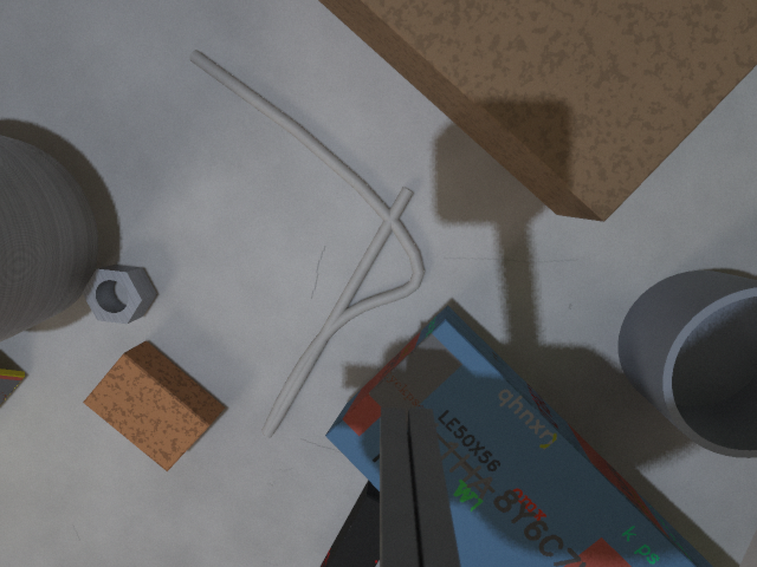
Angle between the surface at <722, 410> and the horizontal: 89°
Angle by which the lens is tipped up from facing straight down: 12°
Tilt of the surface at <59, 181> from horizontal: 84°
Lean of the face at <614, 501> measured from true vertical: 82°
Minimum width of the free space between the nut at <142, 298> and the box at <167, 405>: 1.2 cm
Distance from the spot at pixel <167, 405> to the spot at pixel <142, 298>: 5.3 cm
